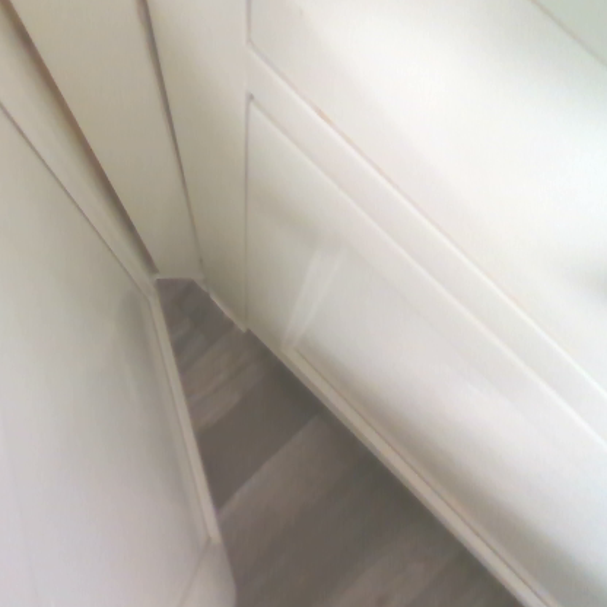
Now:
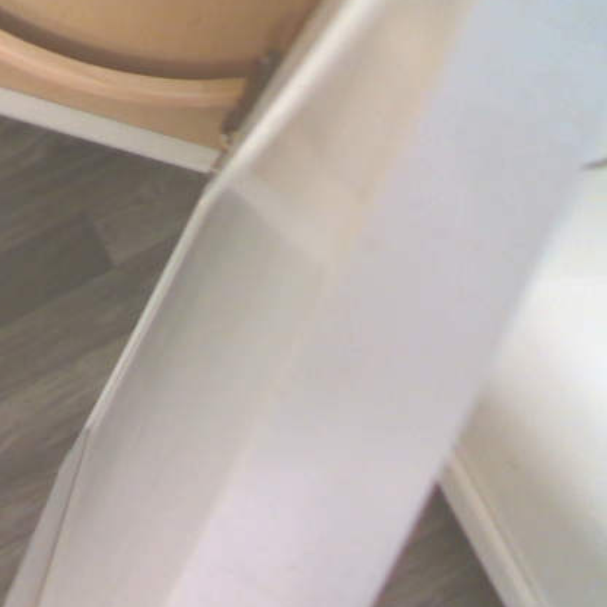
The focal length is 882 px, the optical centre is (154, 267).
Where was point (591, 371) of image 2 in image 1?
[378, 351]
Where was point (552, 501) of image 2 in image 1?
[470, 488]
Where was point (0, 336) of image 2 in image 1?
out of view
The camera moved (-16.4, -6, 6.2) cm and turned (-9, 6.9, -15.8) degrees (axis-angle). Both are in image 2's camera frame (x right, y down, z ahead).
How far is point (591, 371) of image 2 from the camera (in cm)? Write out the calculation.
Match in image 1: (378, 351)
Lens distortion: small
Corrected for the turn = (378, 351) rotated by (9, -6.9, 15.8) degrees = (256, 255)
Disparity in x = 256 - 591 = -335 px
Pixels from centre = 256 - 154 = 102 px
Depth = (focal length × move right - pixels from centre × move ahead) / disparity = (882 × (-16.4) - 102 × 6.2) / (-335) = (-14464.8 - 632.4) / (-335) = -15097.2 / (-335) = 45.1 cm
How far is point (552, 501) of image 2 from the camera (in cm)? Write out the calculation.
Match in image 1: (470, 488)
Lens distortion: small
Corrected for the turn = (470, 488) rotated by (9, -6.9, 15.8) degrees = (299, 400)
Disparity in x = 299 - 552 = -253 px
Pixels from centre = 299 - 154 = 145 px
Depth = (focal length × move right - pixels from centre × move ahead) / disparity = (882 × (-16.4) - 145 × 6.2) / (-253) = (-14464.8 - 899) / (-253) = -15363.8 / (-253) = 60.7 cm
